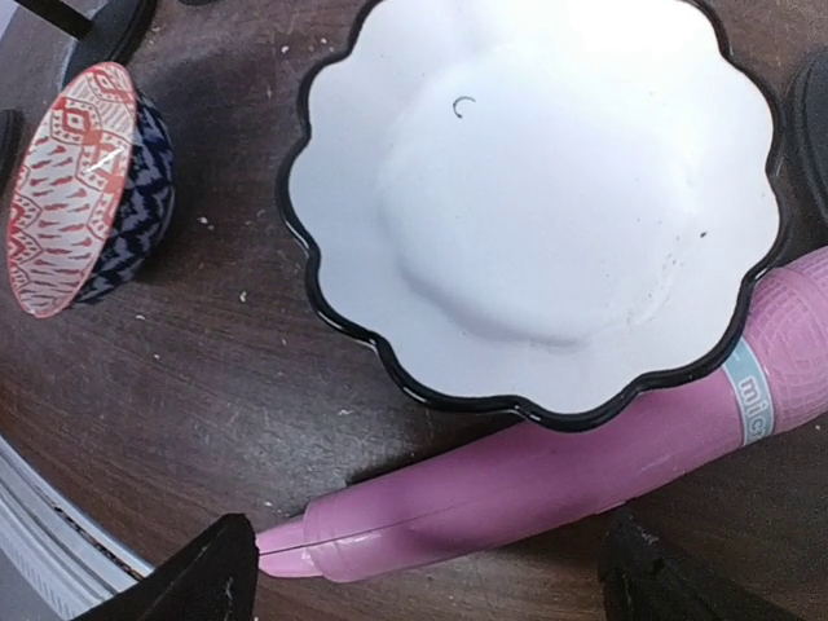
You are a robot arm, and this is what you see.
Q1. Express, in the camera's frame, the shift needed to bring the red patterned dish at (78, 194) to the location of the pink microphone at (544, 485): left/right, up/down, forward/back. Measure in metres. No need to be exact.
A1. 0.22 m to the right; 0.11 m down; 0.08 m back

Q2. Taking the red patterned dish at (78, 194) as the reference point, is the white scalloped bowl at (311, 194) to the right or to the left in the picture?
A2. Right

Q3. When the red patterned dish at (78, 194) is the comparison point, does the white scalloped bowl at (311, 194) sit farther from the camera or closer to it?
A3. Closer

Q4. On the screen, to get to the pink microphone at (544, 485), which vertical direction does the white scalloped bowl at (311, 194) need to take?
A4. Down

